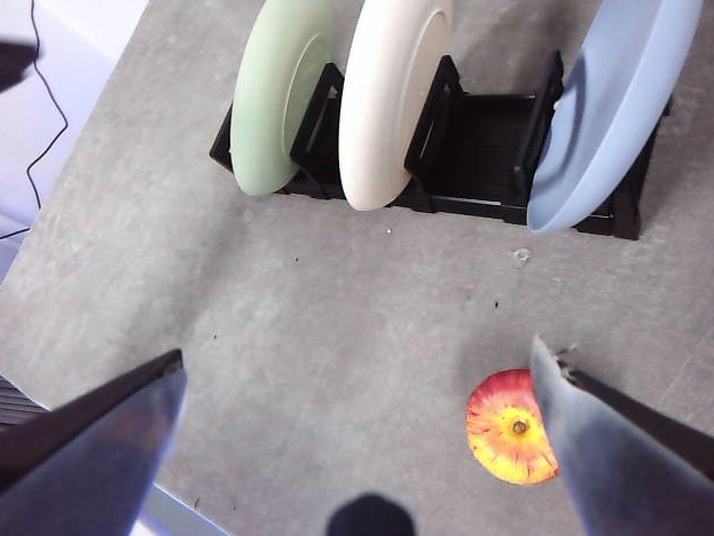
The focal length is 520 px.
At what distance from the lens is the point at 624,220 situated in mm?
352

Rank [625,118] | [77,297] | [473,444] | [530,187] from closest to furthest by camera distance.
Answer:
[625,118]
[473,444]
[530,187]
[77,297]

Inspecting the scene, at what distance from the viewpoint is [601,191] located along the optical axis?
0.893 ft

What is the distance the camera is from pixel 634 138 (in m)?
0.250

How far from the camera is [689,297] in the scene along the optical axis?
1.128ft

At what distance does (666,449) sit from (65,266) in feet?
2.646

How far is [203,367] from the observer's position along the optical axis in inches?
21.33

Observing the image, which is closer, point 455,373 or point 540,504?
point 540,504

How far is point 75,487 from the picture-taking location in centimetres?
8.8

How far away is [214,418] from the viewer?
0.510 meters

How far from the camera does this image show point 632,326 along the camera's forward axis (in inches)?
13.99

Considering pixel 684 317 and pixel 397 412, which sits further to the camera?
pixel 397 412

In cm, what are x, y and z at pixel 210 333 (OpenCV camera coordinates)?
(-15.6, 7.0, 55.5)

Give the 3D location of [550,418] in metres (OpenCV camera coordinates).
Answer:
(0.046, 0.035, 0.122)

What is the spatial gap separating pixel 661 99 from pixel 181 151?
60.4cm

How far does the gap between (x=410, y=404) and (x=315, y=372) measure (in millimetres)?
99

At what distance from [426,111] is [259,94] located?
134mm
